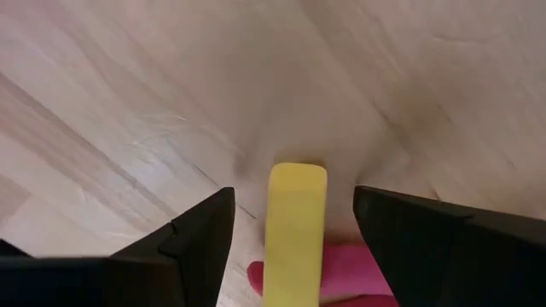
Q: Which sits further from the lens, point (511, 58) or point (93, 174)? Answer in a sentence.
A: Looking at point (93, 174) and point (511, 58), the one further back is point (93, 174).
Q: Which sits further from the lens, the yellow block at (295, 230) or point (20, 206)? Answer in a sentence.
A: Looking at point (20, 206) and the yellow block at (295, 230), the one further back is point (20, 206).
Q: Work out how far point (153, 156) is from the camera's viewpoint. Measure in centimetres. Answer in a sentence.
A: The camera depth at point (153, 156) is 10.8 centimeters.
